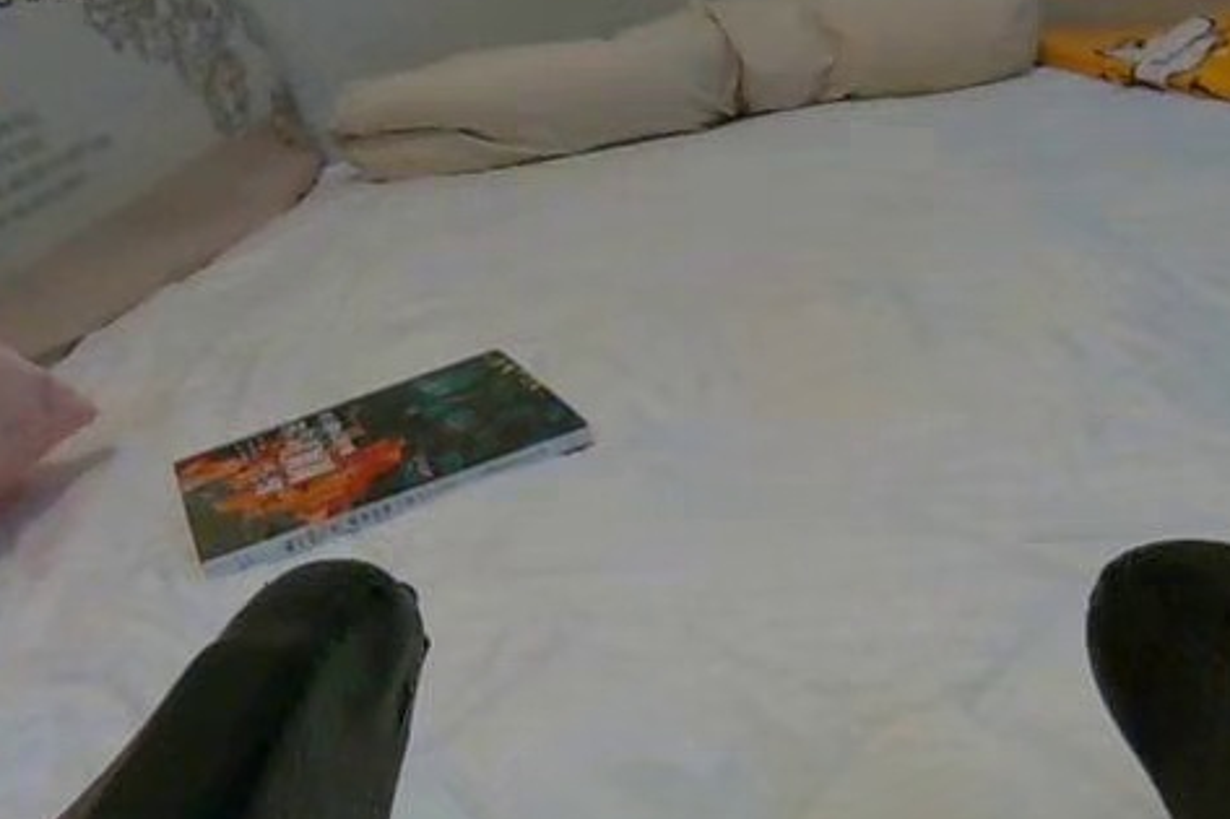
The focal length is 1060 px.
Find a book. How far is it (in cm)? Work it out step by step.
Pixel: (334, 471)
Opposite edges: (192, 523), (552, 395)
Size in pixels = sqrt((552 - 192)**2 + (523 - 395)**2) = 382 px
Physical size ~ 19.7 cm
Distance from the camera = focal length * physical size / size in pixels = 1060 * 19.7 / 382 = 54.7 cm
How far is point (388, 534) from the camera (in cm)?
49.6
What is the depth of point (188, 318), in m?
0.89
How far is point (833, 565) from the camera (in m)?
0.42
